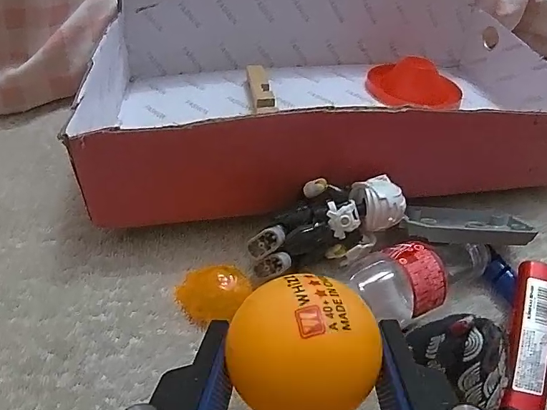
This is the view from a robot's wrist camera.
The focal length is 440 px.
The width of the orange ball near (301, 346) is 36 millimeters.
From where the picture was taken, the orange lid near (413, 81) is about 281 millimeters away.
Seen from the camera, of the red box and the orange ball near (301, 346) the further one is the red box.
